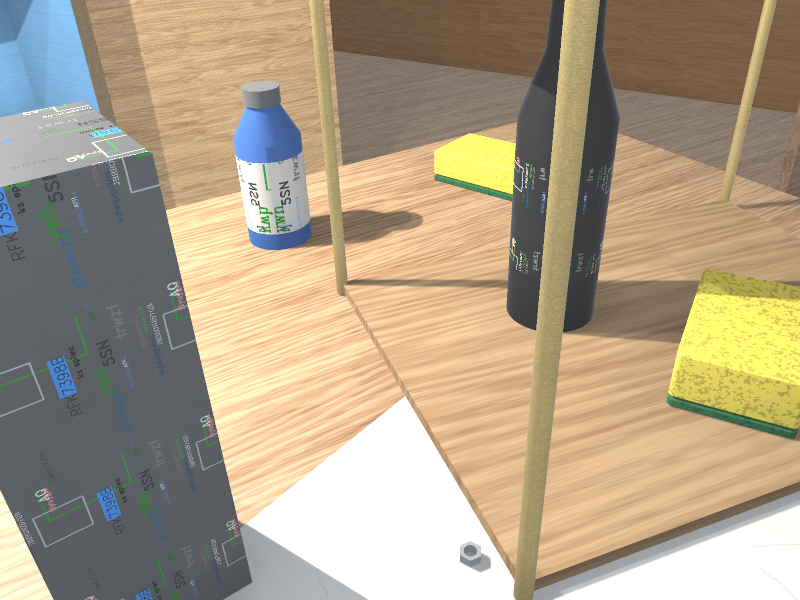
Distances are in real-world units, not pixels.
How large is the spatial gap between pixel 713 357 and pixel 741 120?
0.305 meters

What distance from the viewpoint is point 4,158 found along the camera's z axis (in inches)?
8.27

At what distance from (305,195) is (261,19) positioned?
121.0 centimetres

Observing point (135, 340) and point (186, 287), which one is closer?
point (135, 340)

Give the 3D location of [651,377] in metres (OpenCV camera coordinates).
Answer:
(0.153, 0.047, 0.425)

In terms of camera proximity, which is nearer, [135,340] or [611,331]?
[135,340]

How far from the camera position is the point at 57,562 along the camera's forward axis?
0.829 ft

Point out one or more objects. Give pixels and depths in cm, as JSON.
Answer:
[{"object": "nut", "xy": [470, 559], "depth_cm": 32.3}]

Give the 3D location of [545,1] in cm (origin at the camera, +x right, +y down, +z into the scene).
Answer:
(65.0, -133.4, 312.5)

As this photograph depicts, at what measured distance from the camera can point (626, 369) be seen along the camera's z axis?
43.2 cm

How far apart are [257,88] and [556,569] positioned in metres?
0.412

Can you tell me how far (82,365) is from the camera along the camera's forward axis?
0.226m

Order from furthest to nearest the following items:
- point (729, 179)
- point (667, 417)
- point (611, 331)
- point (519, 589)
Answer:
point (729, 179) > point (611, 331) > point (667, 417) > point (519, 589)

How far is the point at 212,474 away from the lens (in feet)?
0.917

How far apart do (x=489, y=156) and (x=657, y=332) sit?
283mm

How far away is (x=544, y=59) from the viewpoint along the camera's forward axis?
39.8cm

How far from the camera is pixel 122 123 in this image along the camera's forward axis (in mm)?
1577

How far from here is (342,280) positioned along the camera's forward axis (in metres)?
0.527
